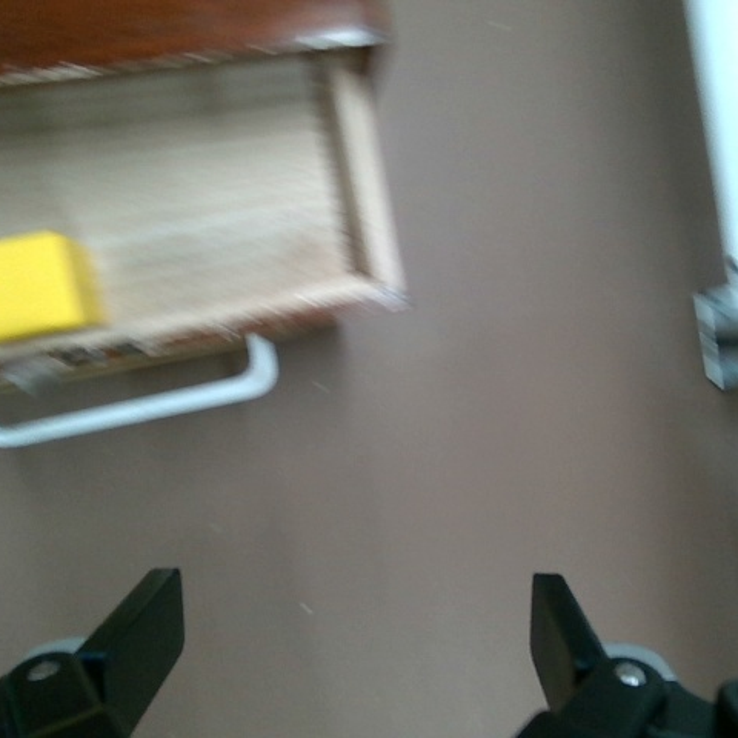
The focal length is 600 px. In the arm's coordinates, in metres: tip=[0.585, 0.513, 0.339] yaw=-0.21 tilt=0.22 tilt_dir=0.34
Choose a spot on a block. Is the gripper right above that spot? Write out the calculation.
Block: at (26, 285)
Where the gripper would land: (308, 443)
Error right in the image ≈ -0.151 m
Error up in the image ≈ 0.107 m
Image right, in the arm's axes = (cos(yaw), sin(yaw)) = (cos(-0.21), sin(-0.21)) = (0.978, -0.208)
Image up, in the arm's axes = (-sin(yaw), cos(yaw)) = (0.208, 0.978)
Move = error right · image right + error up · image up = -0.151 · (0.978, -0.208) + 0.107 · (0.208, 0.978) = (-0.125, 0.136) m
New position = tip + move = (0.585, 0.513) + (-0.125, 0.136) = (0.460, 0.649) m
Distance to move = √((-0.125)² + 0.136²) = 0.185 m
Lined up (within 0.02 m)? 0.185 ≥ 0.02, so no
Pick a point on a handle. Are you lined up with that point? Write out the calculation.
Handle: at (255, 380)
Where the gripper would land: (308, 443)
Error right in the image ≈ -0.036 m
Error up in the image ≈ 0.056 m
Image right, in the arm's axes = (cos(yaw), sin(yaw)) = (cos(-0.21), sin(-0.21)) = (0.978, -0.208)
Image up, in the arm's axes = (-sin(yaw), cos(yaw)) = (0.208, 0.978)
Move = error right · image right + error up · image up = -0.036 · (0.978, -0.208) + 0.056 · (0.208, 0.978) = (-0.024, 0.062) m
New position = tip + move = (0.585, 0.513) + (-0.024, 0.062) = (0.561, 0.575) m
Distance to move = √((-0.024)² + 0.062²) = 0.066 m
Lined up (within 0.02 m)? 0.066 ≥ 0.02, so no
